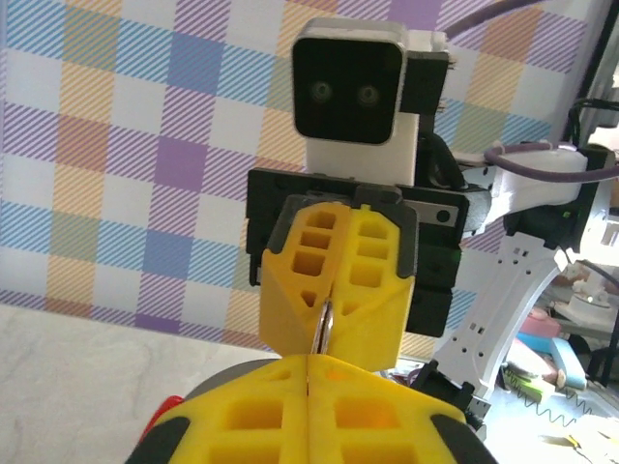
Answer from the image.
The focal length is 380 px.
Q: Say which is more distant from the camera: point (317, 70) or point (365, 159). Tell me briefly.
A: Point (365, 159) is the more distant one.
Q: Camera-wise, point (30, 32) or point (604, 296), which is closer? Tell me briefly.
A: I'd say point (30, 32).
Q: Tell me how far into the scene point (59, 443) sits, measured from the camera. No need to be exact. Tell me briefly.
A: I'd estimate 17 inches.
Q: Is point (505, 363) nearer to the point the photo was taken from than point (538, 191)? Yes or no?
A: No.
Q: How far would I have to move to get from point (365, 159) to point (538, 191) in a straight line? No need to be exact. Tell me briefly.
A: Looks like 11 inches.
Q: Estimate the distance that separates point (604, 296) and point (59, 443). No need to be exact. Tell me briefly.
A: Just about 58 inches.
